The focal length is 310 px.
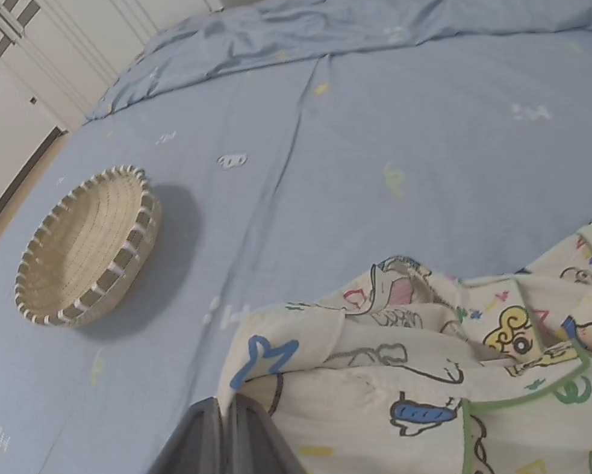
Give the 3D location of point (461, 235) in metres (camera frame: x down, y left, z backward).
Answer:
(-0.001, -0.156, -0.289)

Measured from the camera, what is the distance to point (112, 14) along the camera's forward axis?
1030 millimetres

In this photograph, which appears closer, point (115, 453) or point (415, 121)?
point (115, 453)

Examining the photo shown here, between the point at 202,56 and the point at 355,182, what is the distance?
1.858ft

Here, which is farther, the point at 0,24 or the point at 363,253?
the point at 0,24

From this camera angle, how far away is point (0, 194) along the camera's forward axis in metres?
2.31

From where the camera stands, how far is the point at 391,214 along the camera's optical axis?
1.063ft

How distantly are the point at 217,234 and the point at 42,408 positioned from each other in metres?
0.35

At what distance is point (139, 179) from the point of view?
1.265ft

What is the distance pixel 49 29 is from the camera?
1.07m

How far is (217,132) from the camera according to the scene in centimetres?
52.7

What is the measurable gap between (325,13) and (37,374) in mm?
815

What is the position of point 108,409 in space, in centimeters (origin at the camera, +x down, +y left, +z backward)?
(19.8, 20.1, -27.9)

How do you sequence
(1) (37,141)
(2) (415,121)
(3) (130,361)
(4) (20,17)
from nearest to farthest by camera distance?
(3) (130,361), (2) (415,121), (4) (20,17), (1) (37,141)

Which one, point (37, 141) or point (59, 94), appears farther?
point (37, 141)

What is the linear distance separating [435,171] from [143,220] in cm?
33.5

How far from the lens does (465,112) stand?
0.37 meters

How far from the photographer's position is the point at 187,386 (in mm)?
275

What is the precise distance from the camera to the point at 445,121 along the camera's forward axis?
1.225ft

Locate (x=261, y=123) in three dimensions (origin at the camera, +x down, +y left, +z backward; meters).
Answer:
(-0.185, 0.051, -0.494)

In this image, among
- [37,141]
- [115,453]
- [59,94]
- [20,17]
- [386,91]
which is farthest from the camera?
[37,141]

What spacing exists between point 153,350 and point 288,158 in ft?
0.98

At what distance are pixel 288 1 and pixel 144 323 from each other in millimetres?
820
